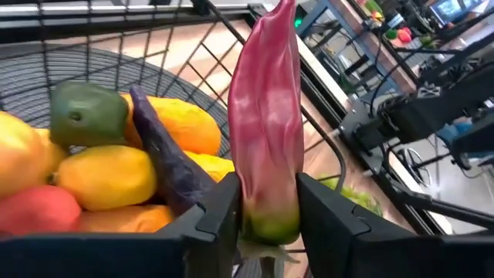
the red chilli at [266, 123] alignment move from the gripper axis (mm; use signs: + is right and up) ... (-3, 28)
